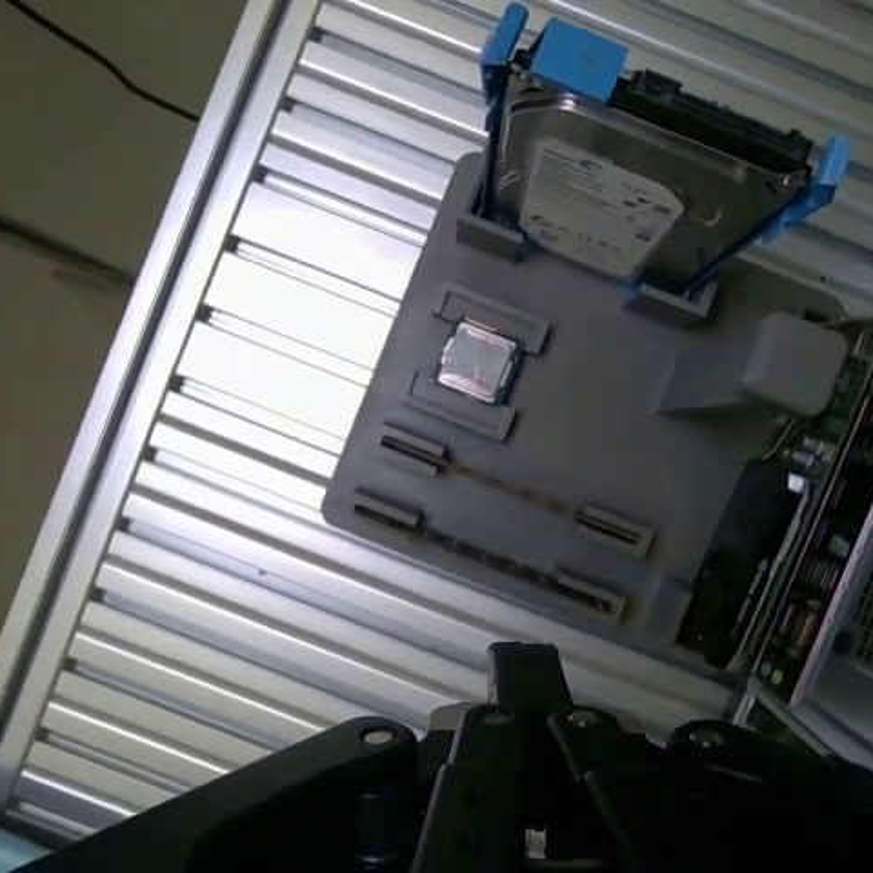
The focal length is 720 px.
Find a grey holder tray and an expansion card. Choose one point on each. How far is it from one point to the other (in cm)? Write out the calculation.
Grey holder tray: at (653, 473), depth ≈ 37.0 cm
Expansion card: at (781, 528), depth ≈ 29.9 cm
Offset across the image ≈ 4.1 cm
Depth offset = 37.0 − 29.9 = 7.1 cm
Total distance = √(offset across the image² + depth offset²) = √(4.1² + 7.1²) = 8.2 cm
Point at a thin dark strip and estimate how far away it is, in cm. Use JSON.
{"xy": [508, 488], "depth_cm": 36.9}
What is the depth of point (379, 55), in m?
0.374
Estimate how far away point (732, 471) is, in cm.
37.1
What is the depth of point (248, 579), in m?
0.377
